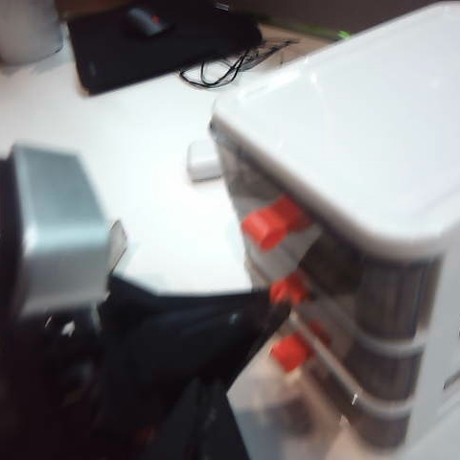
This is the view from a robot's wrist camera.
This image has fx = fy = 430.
Prompt: Estimate the left/right move needed to align the gripper with the small white oval case at [204, 159]. Use a full sentence.
Response: Relative to the jaws, the side-to-side position of the small white oval case at [204, 159] is 0.042 m to the left.

Prompt: In this image, how far are the gripper's fingertips from the drawer at [396, 144]? Use a full sentence.
Response: The gap from the gripper tips to the drawer at [396, 144] is around 0.115 m.

